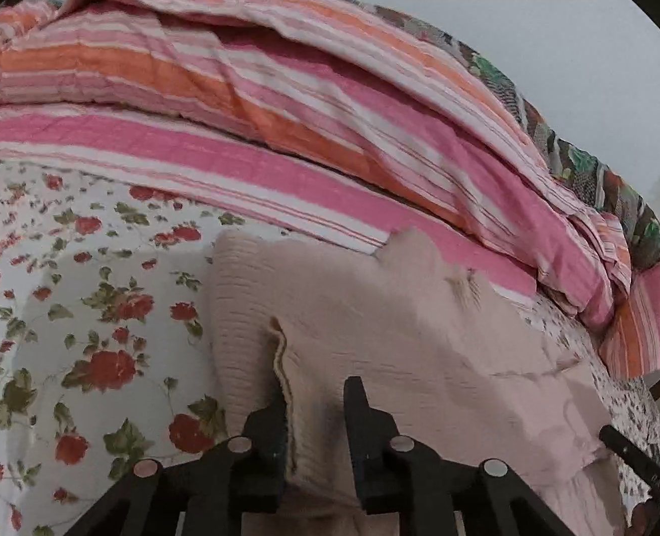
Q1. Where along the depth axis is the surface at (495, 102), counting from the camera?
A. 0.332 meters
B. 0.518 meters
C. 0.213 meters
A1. A

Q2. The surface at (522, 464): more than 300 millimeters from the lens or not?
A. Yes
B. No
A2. B

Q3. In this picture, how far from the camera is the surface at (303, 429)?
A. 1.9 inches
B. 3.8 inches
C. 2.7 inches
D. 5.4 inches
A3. B

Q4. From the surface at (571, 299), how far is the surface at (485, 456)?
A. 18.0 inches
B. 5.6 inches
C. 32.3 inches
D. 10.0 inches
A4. A

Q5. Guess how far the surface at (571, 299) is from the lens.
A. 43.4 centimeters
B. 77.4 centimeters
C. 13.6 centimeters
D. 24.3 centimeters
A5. A

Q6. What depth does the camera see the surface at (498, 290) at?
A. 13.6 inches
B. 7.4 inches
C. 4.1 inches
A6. A

